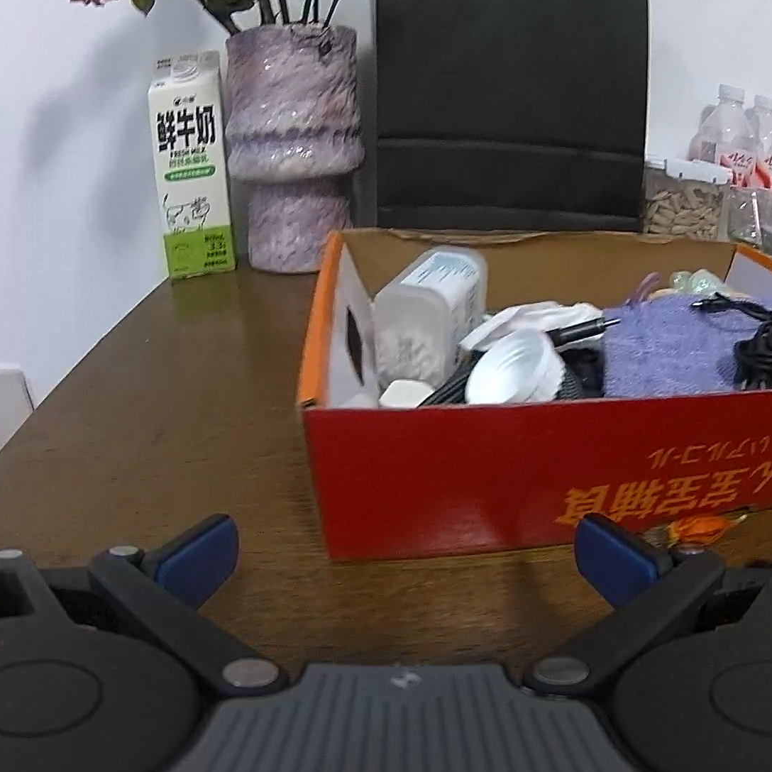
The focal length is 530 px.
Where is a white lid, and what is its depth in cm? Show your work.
Position in the image: (512, 371)
Endpoints: (473, 368), (564, 364)
Apparent size = √((564 - 473)² + (368 - 364)²) = 91 px
Physical size ≈ 3.8 cm
Depth = focal length × physical size / apparent size = 530 × 3.8 / 91 = 22.1 cm
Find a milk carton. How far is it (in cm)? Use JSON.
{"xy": [193, 169], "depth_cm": 45.9}
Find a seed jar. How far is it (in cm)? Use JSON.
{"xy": [686, 204], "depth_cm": 46.5}
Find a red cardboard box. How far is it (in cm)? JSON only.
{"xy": [611, 474], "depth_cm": 17.6}
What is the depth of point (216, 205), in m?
0.482
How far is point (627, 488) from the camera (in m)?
0.180
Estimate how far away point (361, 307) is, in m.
0.327
